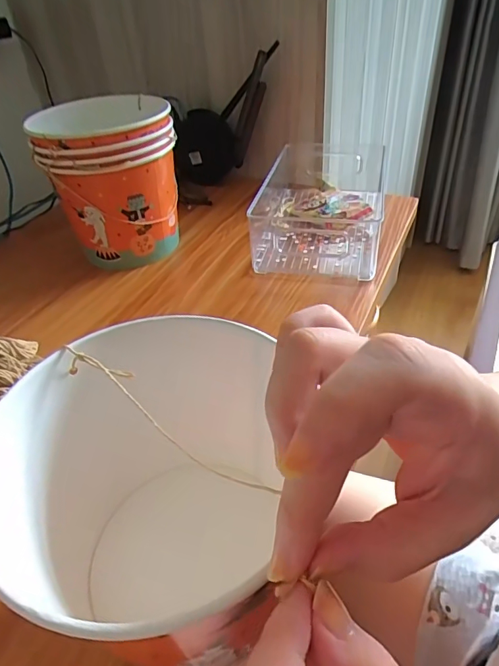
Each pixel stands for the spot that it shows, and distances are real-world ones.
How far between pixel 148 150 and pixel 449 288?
1.51 metres

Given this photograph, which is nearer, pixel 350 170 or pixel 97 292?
pixel 97 292

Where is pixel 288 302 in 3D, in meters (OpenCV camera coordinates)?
(0.043, -0.034, 0.504)

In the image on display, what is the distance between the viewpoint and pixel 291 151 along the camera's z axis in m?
0.69

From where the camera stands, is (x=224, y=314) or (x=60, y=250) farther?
(x=60, y=250)

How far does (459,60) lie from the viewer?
2.05 meters

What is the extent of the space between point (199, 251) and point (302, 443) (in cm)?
51.5

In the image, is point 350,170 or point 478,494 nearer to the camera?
point 478,494

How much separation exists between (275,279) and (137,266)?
18.0 centimetres

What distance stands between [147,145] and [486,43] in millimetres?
2122

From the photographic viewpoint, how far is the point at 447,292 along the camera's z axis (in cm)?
171.3

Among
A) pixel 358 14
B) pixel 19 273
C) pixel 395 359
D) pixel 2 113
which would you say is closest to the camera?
pixel 395 359

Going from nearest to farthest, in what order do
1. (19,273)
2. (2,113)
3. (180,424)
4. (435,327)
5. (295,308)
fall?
(180,424) → (295,308) → (19,273) → (2,113) → (435,327)

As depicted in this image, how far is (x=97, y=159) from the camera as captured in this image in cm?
47.6

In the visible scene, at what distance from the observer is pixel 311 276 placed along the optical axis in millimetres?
525

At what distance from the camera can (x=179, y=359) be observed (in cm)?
28.1

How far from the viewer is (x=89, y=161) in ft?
1.56

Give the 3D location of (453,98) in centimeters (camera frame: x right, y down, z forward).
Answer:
(97.3, -111.7, 214.3)

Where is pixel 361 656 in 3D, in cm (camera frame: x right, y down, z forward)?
(3.4, 9.7, 13.5)

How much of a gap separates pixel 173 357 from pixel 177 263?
33.5 centimetres

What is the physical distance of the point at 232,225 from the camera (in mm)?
654

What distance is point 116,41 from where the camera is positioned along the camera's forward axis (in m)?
0.71

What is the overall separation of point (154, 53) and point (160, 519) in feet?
2.26
